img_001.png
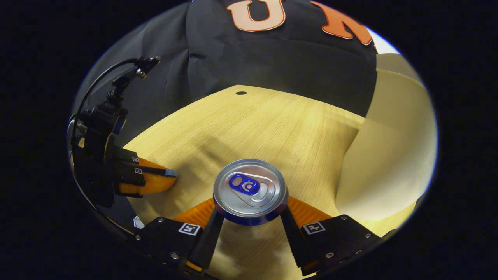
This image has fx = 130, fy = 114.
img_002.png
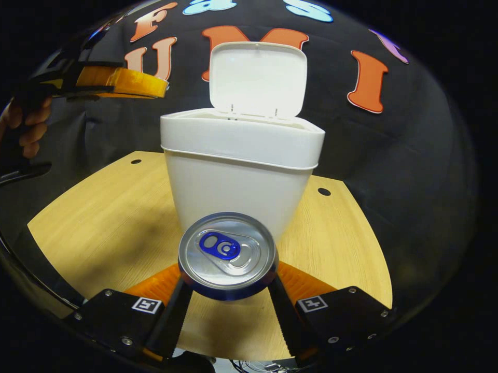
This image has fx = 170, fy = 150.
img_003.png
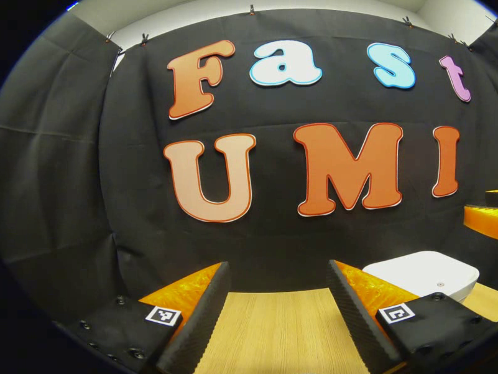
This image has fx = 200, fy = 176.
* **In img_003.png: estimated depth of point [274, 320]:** 45.6 cm
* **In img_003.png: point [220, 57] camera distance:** 54.0 cm
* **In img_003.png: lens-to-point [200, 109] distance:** 57.3 cm
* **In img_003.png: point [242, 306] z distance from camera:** 55.2 cm
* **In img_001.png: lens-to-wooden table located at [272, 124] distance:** 31.9 cm
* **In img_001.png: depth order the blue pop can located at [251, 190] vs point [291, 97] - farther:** point [291, 97]
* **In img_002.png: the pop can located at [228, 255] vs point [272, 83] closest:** the pop can located at [228, 255]
